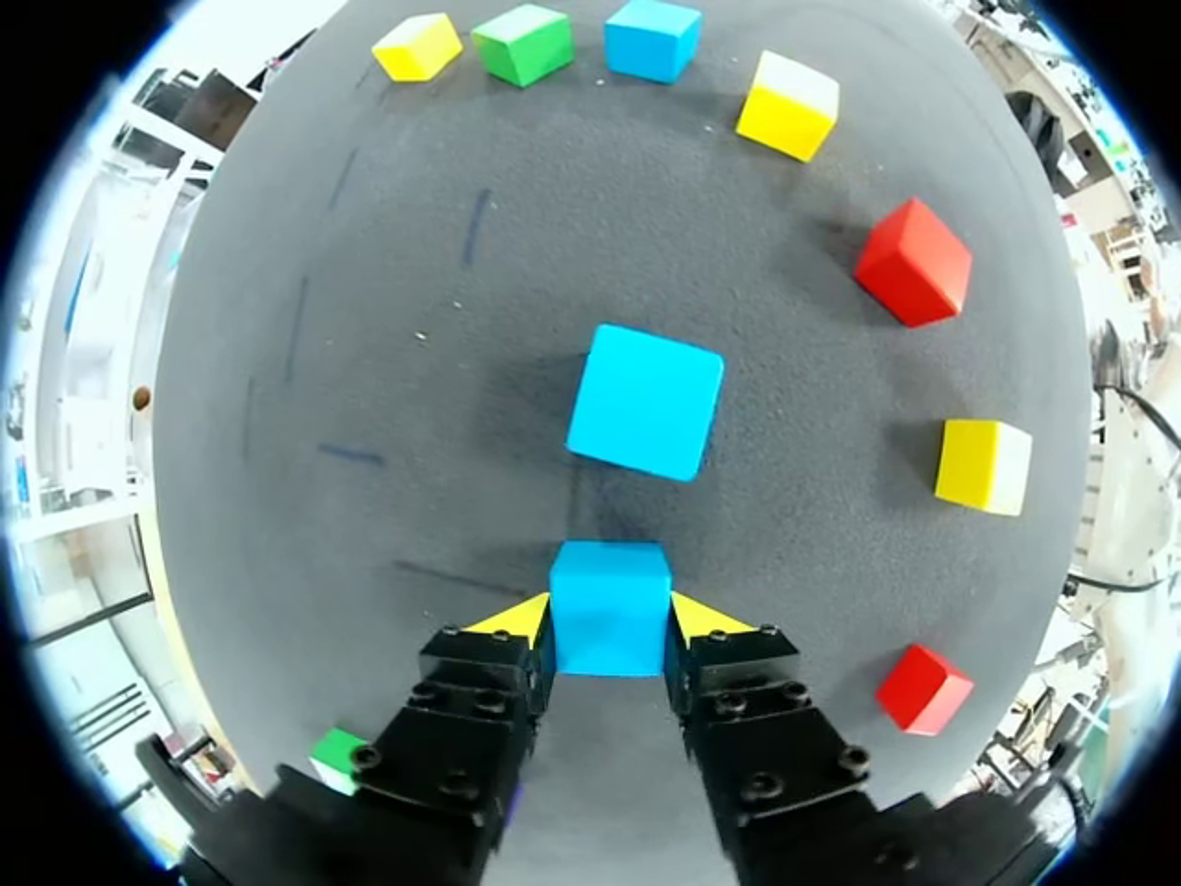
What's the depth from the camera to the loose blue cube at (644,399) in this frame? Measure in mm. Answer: 85 mm
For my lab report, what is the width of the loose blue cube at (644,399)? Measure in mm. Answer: 30 mm
